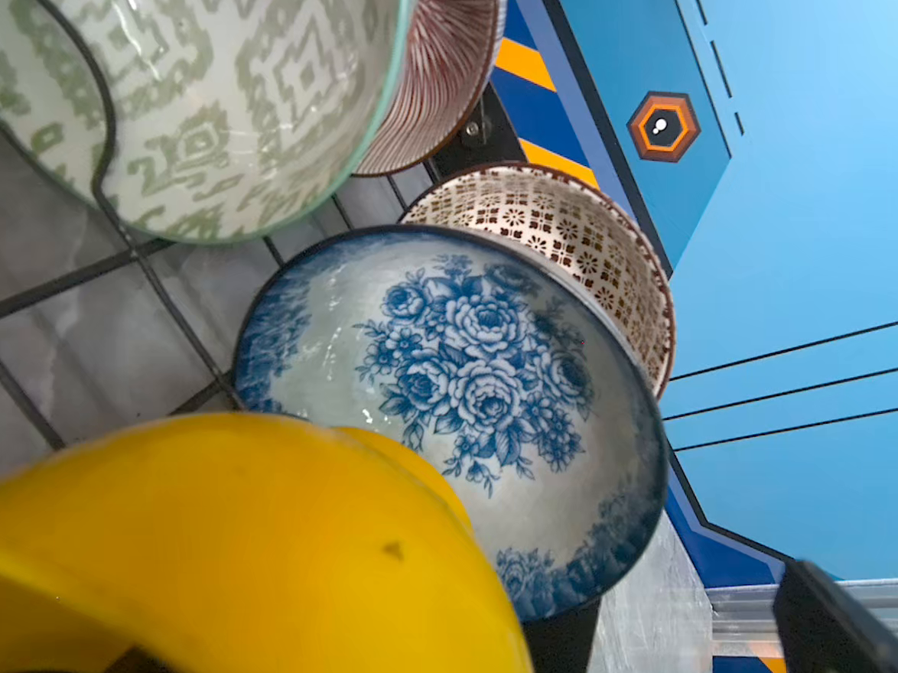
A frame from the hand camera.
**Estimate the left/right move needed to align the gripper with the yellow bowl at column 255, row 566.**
Roughly 1.2 in left.

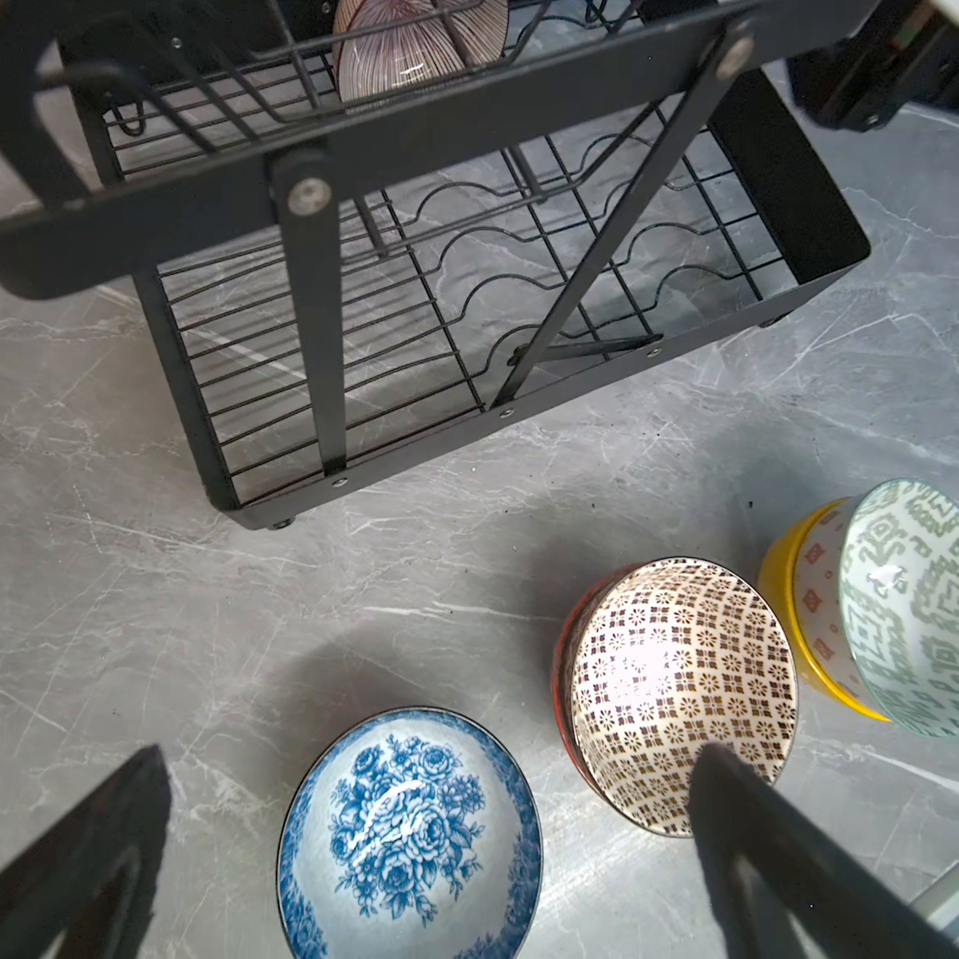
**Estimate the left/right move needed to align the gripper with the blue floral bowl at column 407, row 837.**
Roughly 0.5 in left.

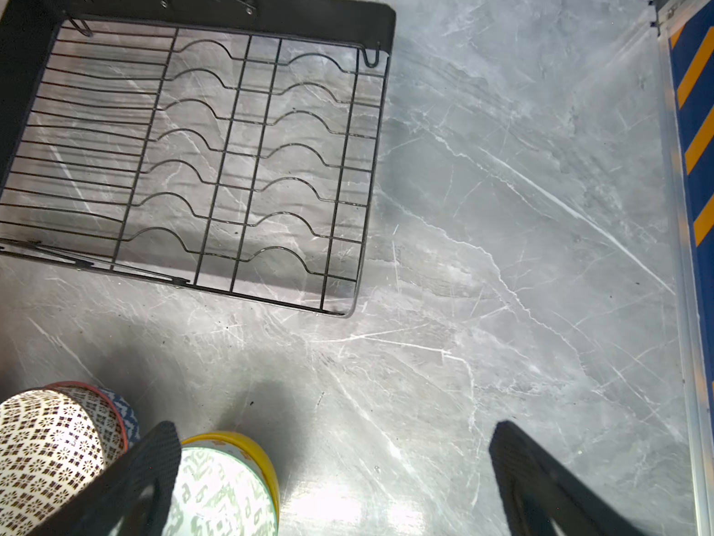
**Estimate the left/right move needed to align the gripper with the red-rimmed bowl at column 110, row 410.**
Roughly 7.4 in left.

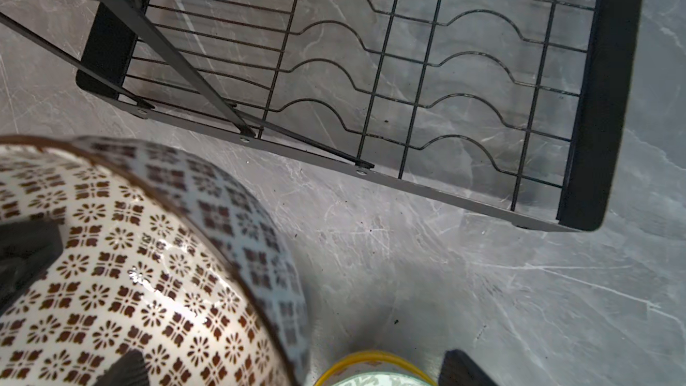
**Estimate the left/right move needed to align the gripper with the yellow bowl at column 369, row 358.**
Roughly 2.0 in right.

